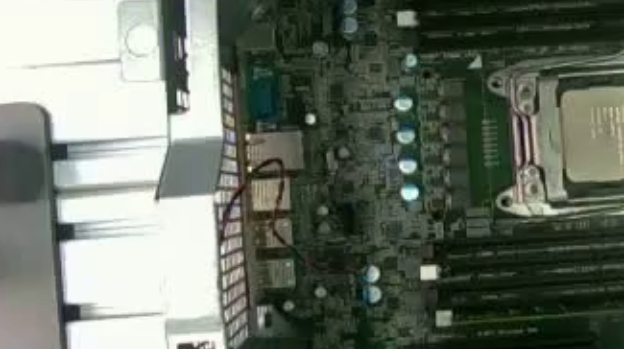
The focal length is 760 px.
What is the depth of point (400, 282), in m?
0.354
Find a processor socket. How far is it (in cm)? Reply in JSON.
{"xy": [600, 123], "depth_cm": 35.2}
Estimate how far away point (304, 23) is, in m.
0.359
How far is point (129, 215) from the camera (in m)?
0.372
